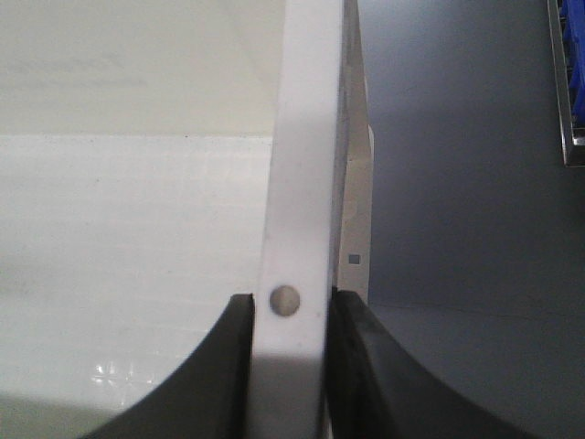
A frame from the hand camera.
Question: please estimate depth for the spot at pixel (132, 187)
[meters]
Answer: Around 0.377 meters.

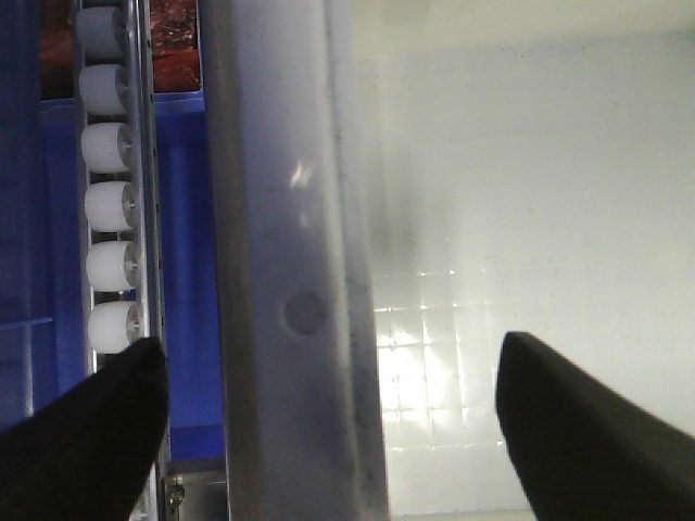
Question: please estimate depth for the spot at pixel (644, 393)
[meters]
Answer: Around 0.287 meters.

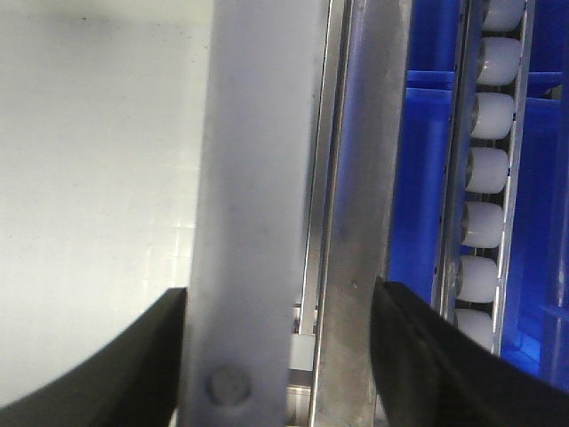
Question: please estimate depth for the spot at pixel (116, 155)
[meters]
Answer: Around 0.282 meters.

